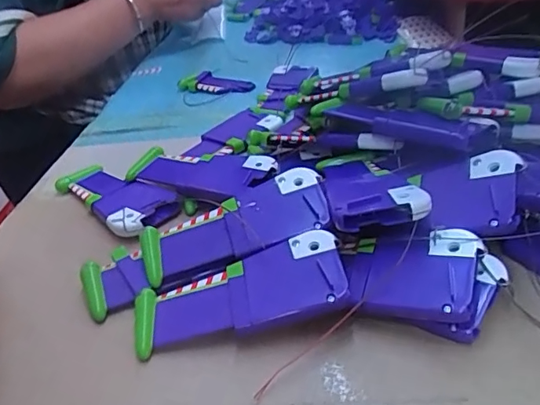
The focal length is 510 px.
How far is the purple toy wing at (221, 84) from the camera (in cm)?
59.4
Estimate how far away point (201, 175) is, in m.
0.390
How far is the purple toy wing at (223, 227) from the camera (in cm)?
31.8
